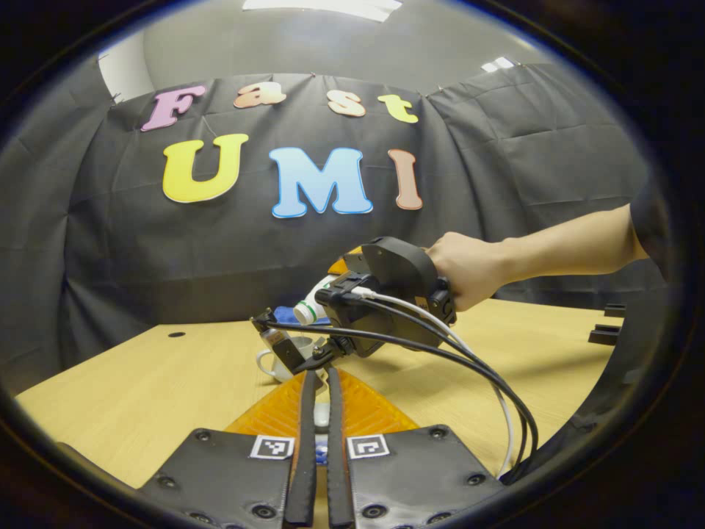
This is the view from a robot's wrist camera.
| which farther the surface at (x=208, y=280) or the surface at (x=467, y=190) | The surface at (x=467, y=190). |
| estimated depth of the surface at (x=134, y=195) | 57.6 cm. |
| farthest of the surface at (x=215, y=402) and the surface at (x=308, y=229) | The surface at (x=308, y=229). |
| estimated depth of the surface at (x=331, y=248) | 84.4 cm. |
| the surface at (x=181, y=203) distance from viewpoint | 65.6 cm. |
